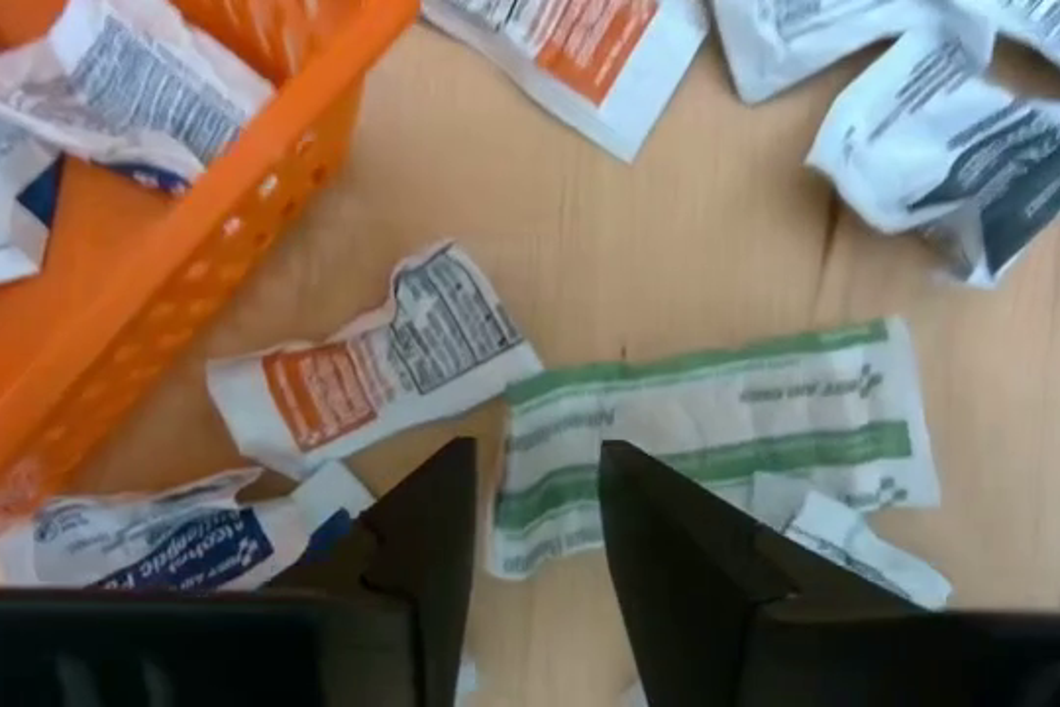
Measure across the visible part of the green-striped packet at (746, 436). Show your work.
Physical size: about 7.5 cm
Edge pixels: (503, 480), (921, 406)
Size in pixels = sqrt((921 - 503)^2 + (480 - 406)^2) = 424 px
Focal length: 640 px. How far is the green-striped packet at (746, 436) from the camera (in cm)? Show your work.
Distance = focal length * physical size / size in pixels = 640 * 7.5 / 424 = 11.3 cm
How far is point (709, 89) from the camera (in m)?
0.117
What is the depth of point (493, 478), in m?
0.115
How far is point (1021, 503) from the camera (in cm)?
11.2
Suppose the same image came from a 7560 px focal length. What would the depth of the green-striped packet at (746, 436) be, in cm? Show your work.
Distance = focal length * physical size / size in pixels = 7560 * 7.5 / 424 = 133.7 cm
